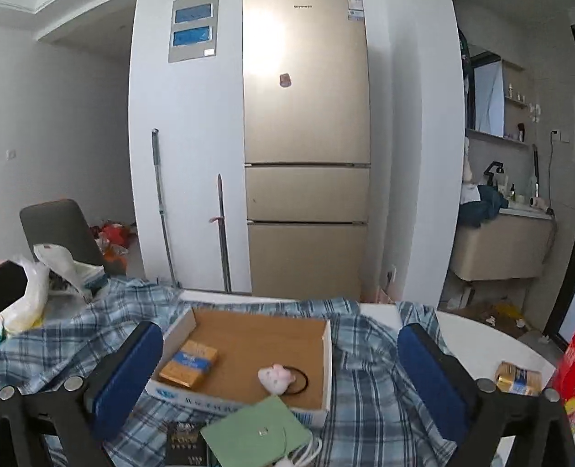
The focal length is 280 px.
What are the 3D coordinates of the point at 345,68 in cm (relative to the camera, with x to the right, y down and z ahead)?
(23.9, -67.2, 98.4)

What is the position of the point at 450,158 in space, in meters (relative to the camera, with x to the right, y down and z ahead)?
(0.764, -0.356, 1.126)

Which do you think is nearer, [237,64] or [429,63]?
[429,63]

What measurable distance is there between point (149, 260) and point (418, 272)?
176.8 centimetres

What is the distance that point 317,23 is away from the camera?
36.44 inches

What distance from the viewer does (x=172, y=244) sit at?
6.003 ft

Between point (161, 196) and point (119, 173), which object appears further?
point (119, 173)

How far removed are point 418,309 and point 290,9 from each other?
1.20 m

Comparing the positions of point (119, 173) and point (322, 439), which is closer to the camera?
point (322, 439)

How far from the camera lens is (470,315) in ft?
5.31

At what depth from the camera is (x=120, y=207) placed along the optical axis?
322.6 cm

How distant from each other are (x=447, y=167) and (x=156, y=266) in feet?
6.38

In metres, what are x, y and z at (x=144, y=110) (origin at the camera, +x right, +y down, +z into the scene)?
(-0.934, -0.828, 1.557)

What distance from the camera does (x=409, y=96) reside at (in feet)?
3.94

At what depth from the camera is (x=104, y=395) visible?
0.06m

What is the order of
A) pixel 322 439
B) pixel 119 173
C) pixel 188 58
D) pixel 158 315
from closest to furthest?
pixel 322 439
pixel 158 315
pixel 188 58
pixel 119 173

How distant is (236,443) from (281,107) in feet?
3.62

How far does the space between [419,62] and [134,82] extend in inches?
67.76

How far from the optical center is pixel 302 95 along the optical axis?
1034 mm

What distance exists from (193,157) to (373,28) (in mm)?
1407

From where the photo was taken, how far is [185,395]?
0.923 ft

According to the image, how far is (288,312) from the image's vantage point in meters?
0.52

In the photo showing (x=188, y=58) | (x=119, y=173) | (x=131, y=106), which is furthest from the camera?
(x=119, y=173)
